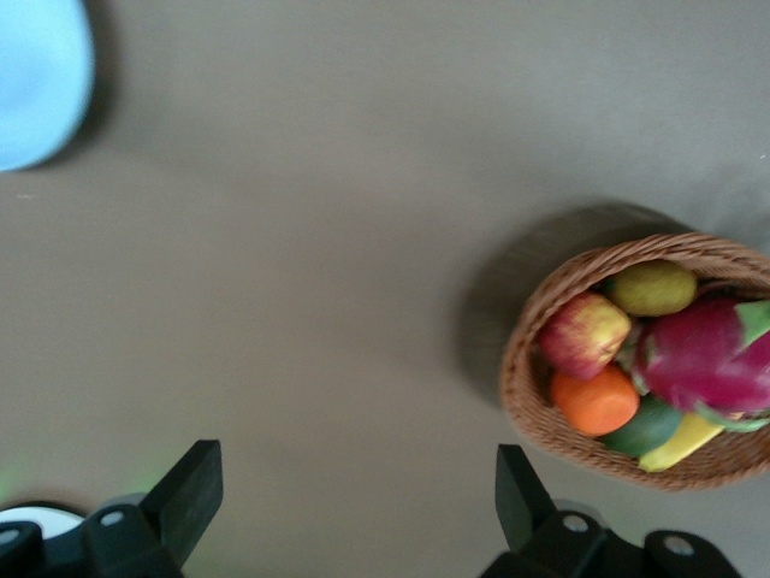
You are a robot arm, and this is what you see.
Prompt: Is a rightward sweep from the image centre the one that risks meeting the apple? Return JSON.
Response: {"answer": "yes"}

Prompt: Sliding the camera sideways to get the apple out of the shot quickest, which way should it move, left or right? Return JSON.
Response: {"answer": "left"}

Prompt: On a centred gripper, which side is a bumper pad against the light blue plate @ (46, 45) least needed, left or right? Return JSON.
Response: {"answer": "right"}

